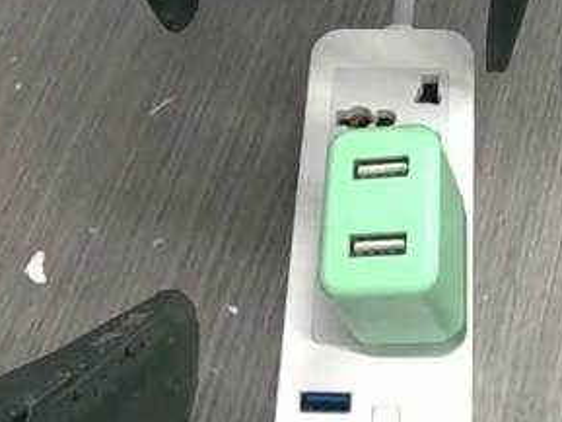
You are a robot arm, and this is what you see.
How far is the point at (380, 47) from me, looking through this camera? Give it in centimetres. 24.9 centimetres.
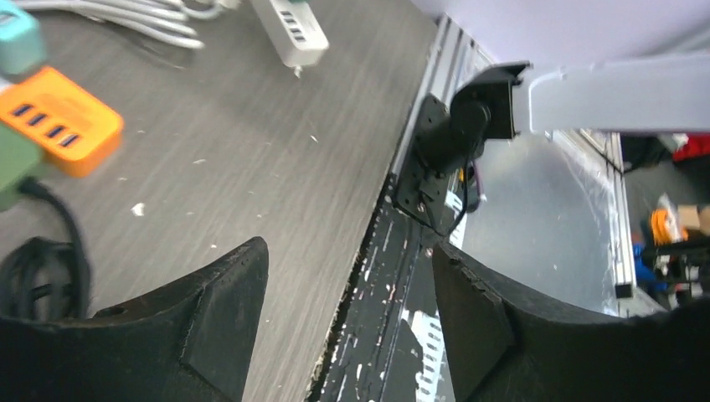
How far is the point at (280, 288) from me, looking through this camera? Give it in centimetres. 32.1 centimetres.
